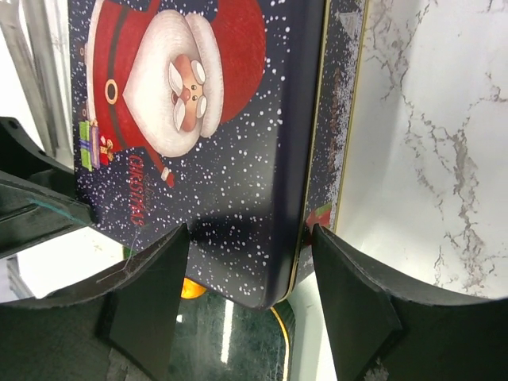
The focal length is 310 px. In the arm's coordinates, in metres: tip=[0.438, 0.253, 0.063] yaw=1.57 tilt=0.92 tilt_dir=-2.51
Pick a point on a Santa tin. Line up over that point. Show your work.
Santa tin: pixel (194, 91)
Going straight down, the gripper lands at: (248, 234)
Error right in the image ≈ -0.014 m
Error up in the image ≈ 0.065 m
Image right, in the arm's axes = (cos(yaw), sin(yaw)) = (cos(1.57), sin(1.57)) = (0.001, 1.000)
Image up, in the arm's axes = (-sin(yaw), cos(yaw)) = (-1.000, 0.001)
Move = error right × image right + error up × image up = -0.014 × (0.001, 1.000) + 0.065 × (-1.000, 0.001) = (-0.065, -0.014) m
Goal = tip + move = (0.438, 0.253) + (-0.065, -0.014) = (0.373, 0.239) m
Distance to move = √((-0.065)² + (-0.014)²) = 0.066 m
Already lined up (within 0.02 m)? 0.066 ≥ 0.02, so no
